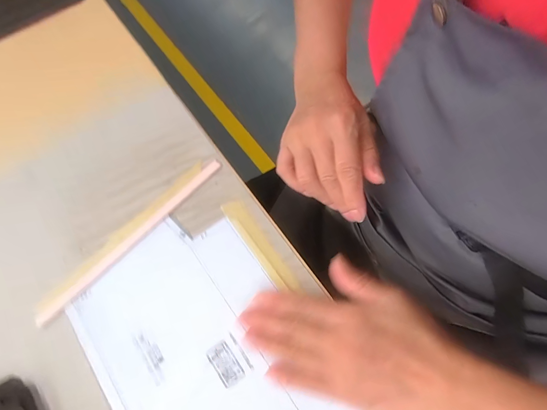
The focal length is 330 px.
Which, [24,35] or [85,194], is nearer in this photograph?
[85,194]

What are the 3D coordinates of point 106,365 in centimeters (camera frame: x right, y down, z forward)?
(-14.3, 13.7, 28.4)

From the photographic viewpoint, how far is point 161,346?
287 mm

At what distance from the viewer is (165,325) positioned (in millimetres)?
293

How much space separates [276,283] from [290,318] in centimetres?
3.7

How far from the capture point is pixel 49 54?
17.39 inches

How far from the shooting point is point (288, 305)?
0.920ft

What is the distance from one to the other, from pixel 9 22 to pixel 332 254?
2.545 ft

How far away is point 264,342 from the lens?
10.82 inches

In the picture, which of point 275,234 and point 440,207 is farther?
point 275,234

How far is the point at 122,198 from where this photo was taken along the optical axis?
33.8cm

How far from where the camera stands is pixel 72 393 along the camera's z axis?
0.907 ft

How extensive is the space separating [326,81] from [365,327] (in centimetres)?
22.5

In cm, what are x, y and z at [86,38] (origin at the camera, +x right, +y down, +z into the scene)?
(-25.4, -22.8, 45.1)

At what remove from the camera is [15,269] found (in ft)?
1.031

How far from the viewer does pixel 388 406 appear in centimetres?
23.5

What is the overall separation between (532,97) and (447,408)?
20.1cm

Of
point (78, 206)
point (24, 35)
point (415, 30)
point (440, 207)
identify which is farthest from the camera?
point (24, 35)

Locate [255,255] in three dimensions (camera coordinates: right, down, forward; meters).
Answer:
(-0.016, 0.048, 0.313)

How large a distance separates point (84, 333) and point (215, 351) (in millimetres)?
119

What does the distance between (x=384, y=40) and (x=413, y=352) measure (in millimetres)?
254

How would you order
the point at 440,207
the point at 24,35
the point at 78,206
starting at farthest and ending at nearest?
the point at 24,35 > the point at 78,206 > the point at 440,207

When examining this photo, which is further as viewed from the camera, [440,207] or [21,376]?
[21,376]
